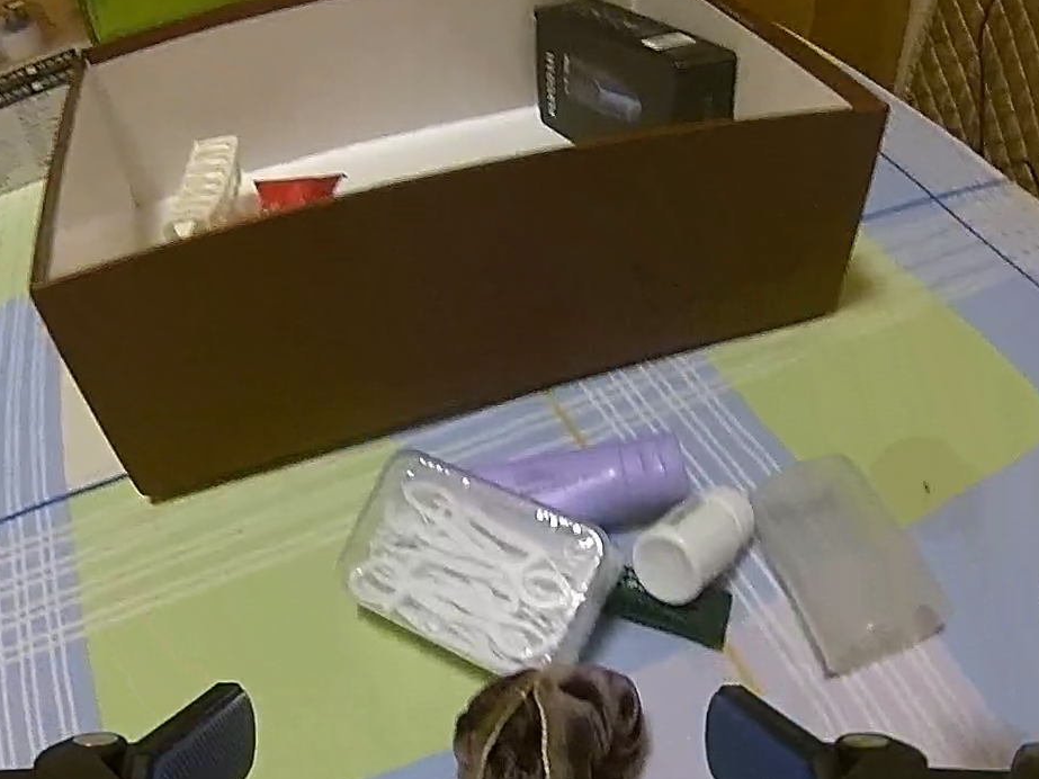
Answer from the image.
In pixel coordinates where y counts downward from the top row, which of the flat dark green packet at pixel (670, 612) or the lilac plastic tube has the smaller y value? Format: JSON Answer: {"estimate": "the lilac plastic tube"}
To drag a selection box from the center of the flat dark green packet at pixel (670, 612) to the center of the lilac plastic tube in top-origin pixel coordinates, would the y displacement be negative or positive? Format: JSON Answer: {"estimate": "negative"}
